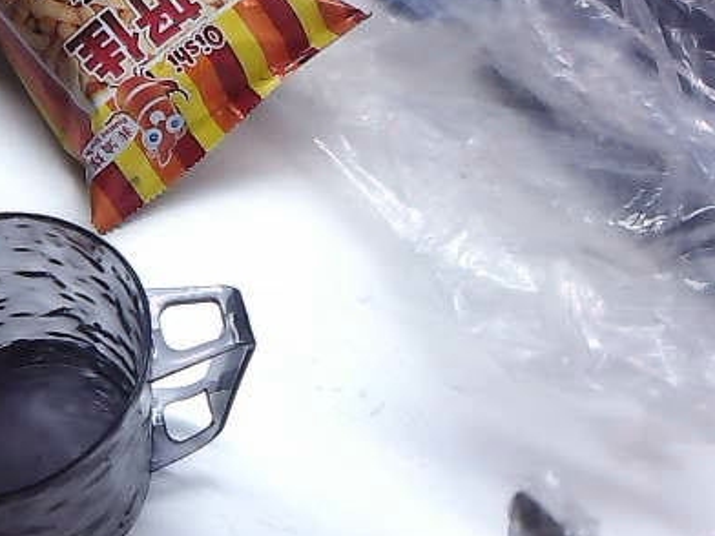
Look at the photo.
Does a band rising from the image's bottom edge touch the cup before it touches the snack packet at (x=146, y=28)?

Yes

If the handle and the cup were packed in a box in reverse order from how the photo shows them, which side would the cup be on, right or left?

Right

If the cup slid a bit rightward in the camera's view, would the room between it and the gripper become larger or smaller?

Smaller

At a constant speed, which of the handle or the snack packet at (x=146, y=28) would the camera reach sooner if heading straight for it?

The handle

Would it be correct to say the handle sits farther from the lens than the snack packet at (x=146, y=28)?

No

Suppose the photo fades out column by column, beginning on the right. Is the handle gone before the middle of the picture?

No

